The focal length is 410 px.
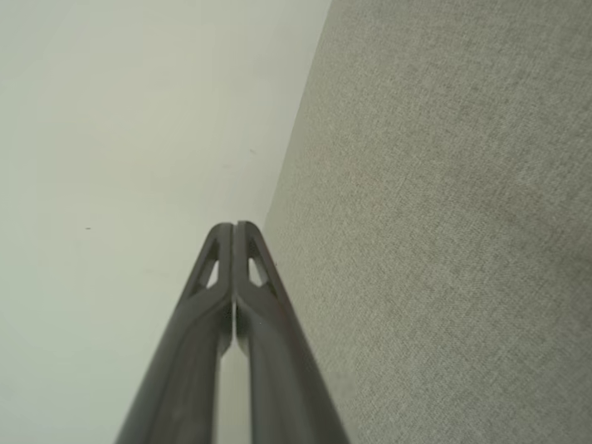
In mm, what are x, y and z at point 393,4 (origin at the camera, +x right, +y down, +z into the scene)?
(67, -151, 290)

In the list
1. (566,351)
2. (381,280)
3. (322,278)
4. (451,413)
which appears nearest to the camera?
(566,351)

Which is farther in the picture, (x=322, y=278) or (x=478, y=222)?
(x=322, y=278)

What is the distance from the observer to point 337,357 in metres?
0.273

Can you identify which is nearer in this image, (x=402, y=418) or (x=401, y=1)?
(x=402, y=418)

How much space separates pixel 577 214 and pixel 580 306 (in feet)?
0.102

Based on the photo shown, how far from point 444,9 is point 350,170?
0.118m

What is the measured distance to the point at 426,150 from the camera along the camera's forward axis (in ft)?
0.737

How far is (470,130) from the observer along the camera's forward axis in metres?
0.196

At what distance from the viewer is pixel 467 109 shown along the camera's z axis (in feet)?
0.657

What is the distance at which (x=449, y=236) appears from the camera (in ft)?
0.648

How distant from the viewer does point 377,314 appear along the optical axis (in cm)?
24.1

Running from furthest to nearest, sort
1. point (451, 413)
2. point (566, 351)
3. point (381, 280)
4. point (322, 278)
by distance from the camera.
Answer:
point (322, 278) > point (381, 280) > point (451, 413) > point (566, 351)

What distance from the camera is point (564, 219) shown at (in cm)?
15.2

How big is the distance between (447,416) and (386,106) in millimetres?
186

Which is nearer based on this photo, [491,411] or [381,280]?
[491,411]

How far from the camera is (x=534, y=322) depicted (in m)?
0.156

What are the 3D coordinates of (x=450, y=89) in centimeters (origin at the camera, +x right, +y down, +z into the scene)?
(7.7, -6.7, 21.5)

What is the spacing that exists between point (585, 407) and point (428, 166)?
0.124m

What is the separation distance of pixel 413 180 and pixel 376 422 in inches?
5.25

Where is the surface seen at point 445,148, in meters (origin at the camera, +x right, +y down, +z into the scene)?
(0.073, -0.036, 0.210)

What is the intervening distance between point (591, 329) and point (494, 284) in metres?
0.038

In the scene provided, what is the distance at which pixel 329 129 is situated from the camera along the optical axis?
0.368 m
